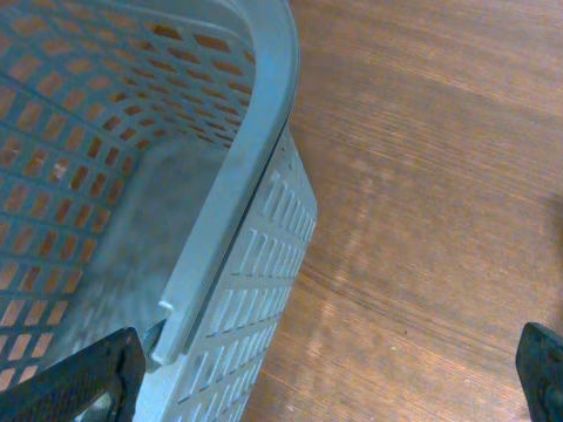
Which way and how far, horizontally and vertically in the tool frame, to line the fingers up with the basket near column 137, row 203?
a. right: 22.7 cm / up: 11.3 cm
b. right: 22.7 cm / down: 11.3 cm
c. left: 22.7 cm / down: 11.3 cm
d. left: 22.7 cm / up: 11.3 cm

c

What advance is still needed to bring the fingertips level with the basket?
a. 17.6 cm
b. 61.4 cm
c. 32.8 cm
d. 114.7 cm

c

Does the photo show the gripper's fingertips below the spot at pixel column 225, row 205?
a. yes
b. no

a

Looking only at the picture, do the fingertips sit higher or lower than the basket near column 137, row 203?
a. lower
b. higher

a

